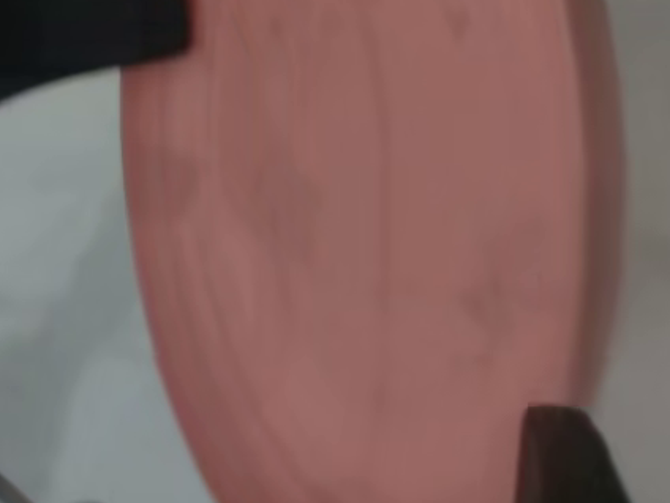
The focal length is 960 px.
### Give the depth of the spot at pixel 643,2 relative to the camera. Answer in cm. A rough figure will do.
36

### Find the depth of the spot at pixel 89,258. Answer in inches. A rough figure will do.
22

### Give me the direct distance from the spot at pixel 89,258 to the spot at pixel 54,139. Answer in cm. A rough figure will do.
10

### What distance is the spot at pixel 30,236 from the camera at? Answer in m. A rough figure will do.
0.61

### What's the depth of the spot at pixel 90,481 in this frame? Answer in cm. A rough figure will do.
51

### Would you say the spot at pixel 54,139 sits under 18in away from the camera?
No.

